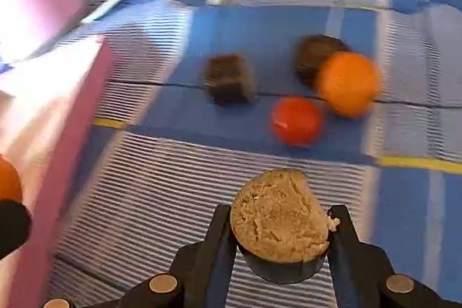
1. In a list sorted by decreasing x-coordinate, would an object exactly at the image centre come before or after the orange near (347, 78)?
after
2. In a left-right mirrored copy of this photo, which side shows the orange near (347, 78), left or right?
left
